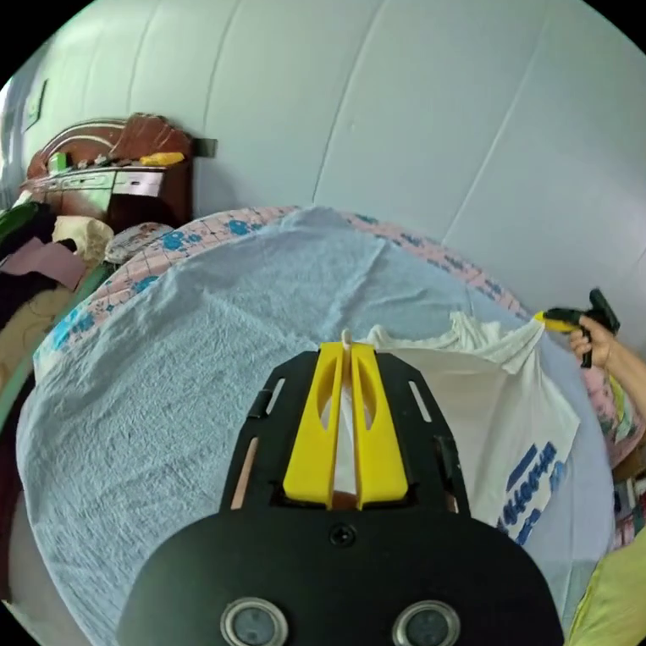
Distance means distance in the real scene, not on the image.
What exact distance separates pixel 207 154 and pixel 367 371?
3.699 feet

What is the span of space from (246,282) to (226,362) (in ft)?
0.518

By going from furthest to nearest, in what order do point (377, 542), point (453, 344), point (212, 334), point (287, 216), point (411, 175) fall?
point (411, 175)
point (287, 216)
point (453, 344)
point (212, 334)
point (377, 542)

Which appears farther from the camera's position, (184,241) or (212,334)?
(184,241)

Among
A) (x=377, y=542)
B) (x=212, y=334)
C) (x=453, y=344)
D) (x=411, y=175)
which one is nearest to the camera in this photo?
(x=377, y=542)

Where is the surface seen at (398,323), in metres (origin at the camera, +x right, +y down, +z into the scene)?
(0.130, 0.000, 0.401)

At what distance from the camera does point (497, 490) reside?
0.670 ft

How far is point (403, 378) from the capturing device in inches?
3.65

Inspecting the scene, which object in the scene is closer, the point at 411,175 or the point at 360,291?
the point at 360,291

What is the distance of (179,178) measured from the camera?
0.790 metres

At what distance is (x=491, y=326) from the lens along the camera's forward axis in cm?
47.0

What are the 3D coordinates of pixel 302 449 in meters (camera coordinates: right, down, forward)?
(-0.007, 0.039, 0.067)

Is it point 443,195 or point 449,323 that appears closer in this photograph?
point 449,323

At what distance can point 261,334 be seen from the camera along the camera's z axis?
30.7cm

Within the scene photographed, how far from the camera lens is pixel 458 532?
3.7cm

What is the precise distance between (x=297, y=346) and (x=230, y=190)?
91.1 cm

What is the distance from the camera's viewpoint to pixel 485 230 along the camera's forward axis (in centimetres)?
75.8

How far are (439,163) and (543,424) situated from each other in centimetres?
83.0

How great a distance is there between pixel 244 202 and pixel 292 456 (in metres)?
1.072

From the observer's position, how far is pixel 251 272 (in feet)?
1.306

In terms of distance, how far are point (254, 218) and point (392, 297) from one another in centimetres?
39.5

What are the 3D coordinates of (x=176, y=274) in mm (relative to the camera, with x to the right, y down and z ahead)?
(-214, -75, 314)

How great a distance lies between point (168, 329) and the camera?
0.894 feet
